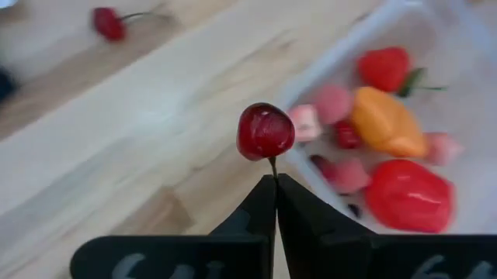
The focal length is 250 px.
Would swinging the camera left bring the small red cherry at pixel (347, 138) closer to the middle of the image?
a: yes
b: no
b
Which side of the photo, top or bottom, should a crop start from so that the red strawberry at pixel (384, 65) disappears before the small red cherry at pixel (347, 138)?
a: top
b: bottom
a
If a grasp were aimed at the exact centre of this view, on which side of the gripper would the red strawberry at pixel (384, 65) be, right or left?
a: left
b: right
b
